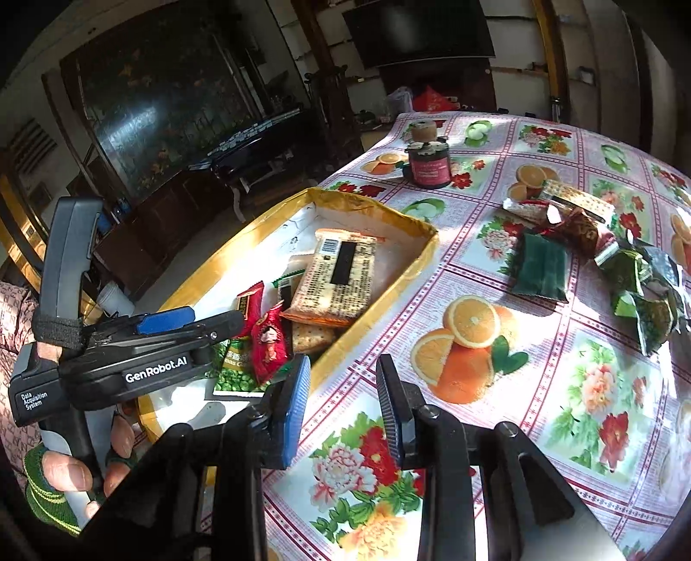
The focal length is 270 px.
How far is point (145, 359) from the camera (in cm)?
9.6
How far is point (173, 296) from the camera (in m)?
0.25
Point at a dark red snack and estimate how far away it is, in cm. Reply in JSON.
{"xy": [270, 355], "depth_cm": 17.5}
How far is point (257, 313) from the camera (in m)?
0.24
